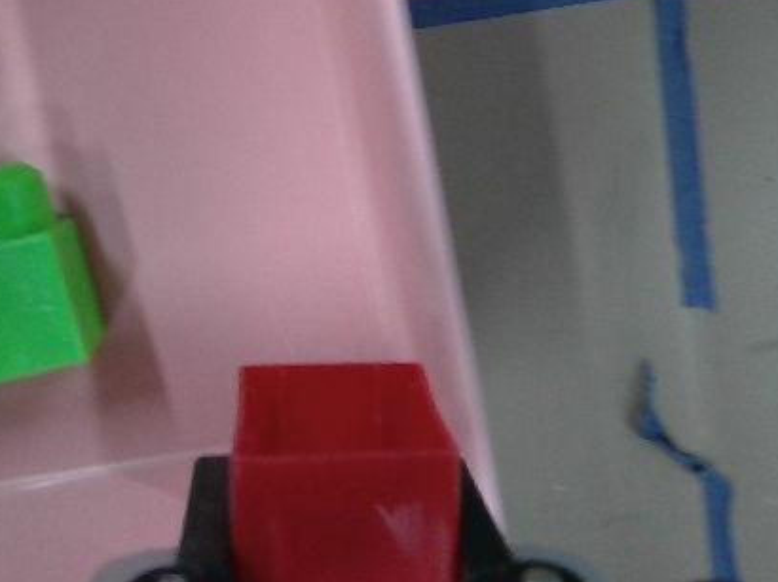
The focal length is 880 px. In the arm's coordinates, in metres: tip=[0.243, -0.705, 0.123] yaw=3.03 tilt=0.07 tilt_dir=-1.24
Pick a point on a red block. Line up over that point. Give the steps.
Red block: at (346, 484)
Spot straight below the gripper: (328, 508)
Gap right in the picture ≈ 0.002 m
Gap up in the picture ≈ 0.019 m
Picture right, in the arm's axes = (cos(yaw), sin(yaw)) = (cos(3.03), sin(3.03)) = (-0.994, 0.111)
Picture up, in the arm's axes = (-sin(yaw), cos(yaw)) = (-0.111, -0.994)
Move = gap right × picture right + gap up × picture up = 0.002 × (-0.994, 0.111) + 0.019 × (-0.111, -0.994) = (-0.004, -0.019) m
Target = tip + move = (0.243, -0.705) + (-0.004, -0.019) = (0.239, -0.724) m
Distance to move = √((-0.004)² + (-0.019)²) = 0.019 m
Already lined up (within 0.02 m)? 0.019 < 0.02, so yes
